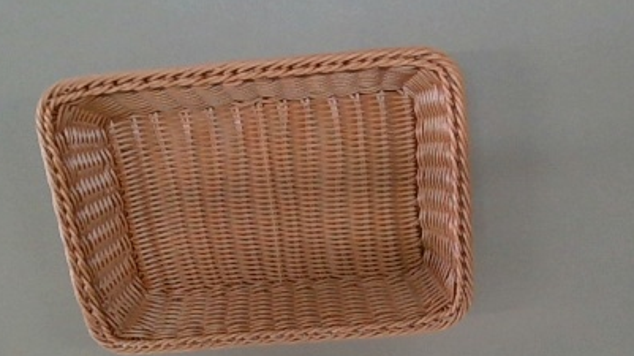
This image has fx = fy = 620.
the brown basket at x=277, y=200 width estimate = 23.5 centimeters.
